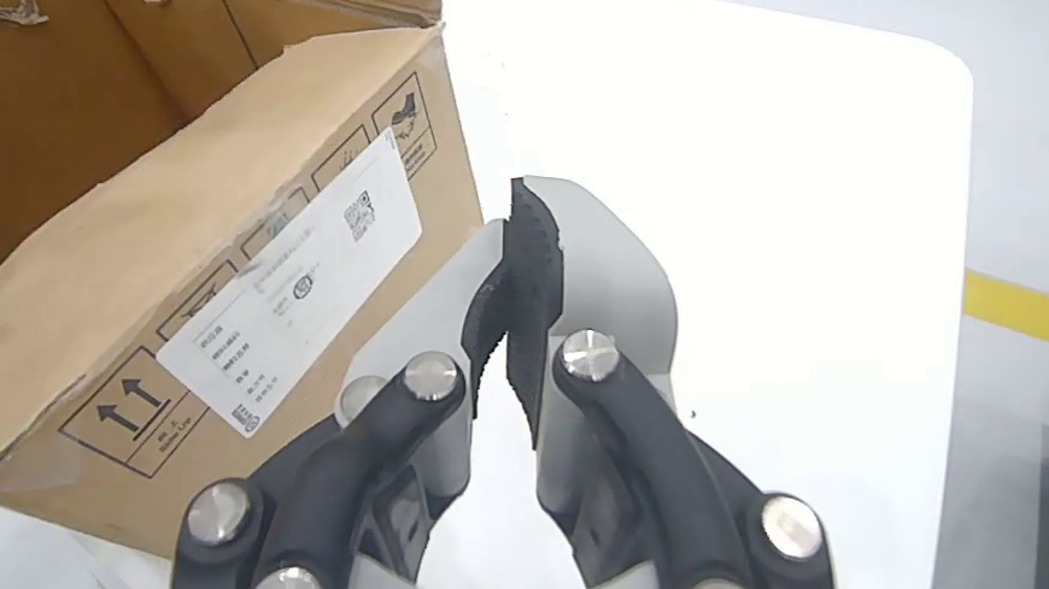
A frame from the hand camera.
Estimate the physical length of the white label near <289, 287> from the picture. 12.3cm
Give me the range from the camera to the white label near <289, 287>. 23.7cm
